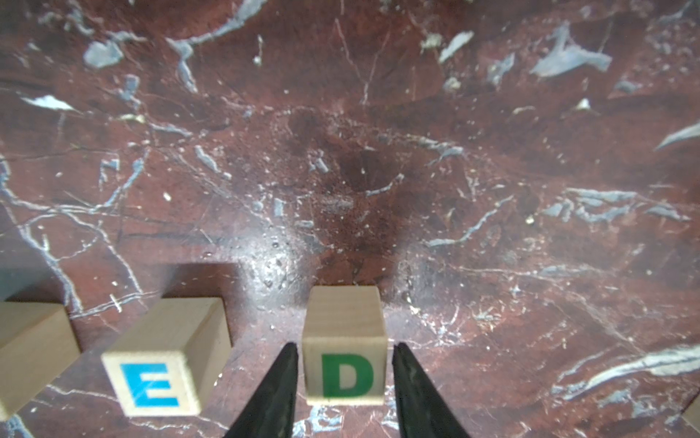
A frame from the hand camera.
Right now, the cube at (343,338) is 16 millimetres from the gripper tips.
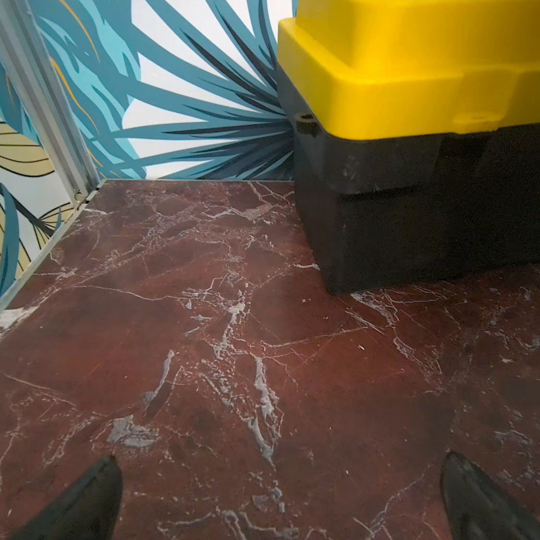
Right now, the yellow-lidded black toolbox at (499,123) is 189 millimetres from the gripper tips.
